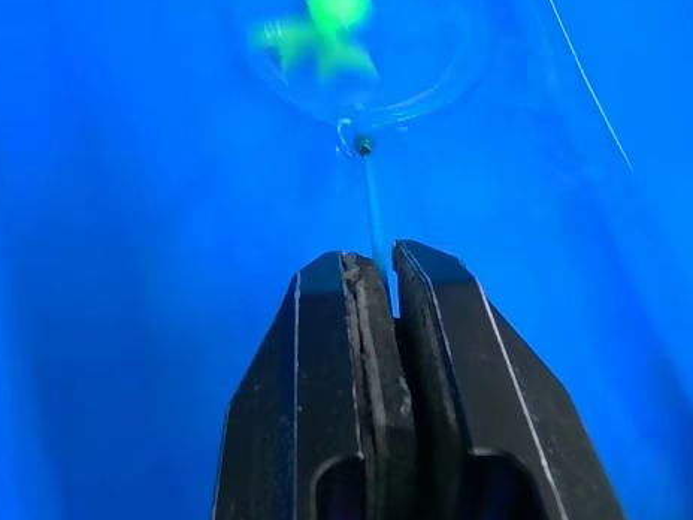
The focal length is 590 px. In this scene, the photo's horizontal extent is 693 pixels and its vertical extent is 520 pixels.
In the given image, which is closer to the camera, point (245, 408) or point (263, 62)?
point (245, 408)

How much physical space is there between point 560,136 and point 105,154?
0.401ft

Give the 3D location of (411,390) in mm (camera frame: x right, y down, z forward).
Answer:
(8, 15, 70)

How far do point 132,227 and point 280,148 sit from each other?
1.62 inches

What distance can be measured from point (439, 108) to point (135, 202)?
3.31 inches

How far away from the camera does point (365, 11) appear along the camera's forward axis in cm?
16.2

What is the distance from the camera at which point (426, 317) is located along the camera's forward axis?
0.07 m

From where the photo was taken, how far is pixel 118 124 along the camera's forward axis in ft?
0.47

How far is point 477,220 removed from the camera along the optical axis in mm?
153

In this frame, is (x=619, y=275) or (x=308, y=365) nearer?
(x=308, y=365)

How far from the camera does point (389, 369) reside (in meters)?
0.07

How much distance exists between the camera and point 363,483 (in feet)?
0.19

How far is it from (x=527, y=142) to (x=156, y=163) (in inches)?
3.94

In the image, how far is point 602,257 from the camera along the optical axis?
156mm

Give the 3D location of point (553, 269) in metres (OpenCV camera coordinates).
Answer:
(0.054, 0.002, 0.153)

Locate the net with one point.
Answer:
(365, 44)

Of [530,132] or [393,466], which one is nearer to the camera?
[393,466]

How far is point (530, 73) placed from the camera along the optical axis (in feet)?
0.55
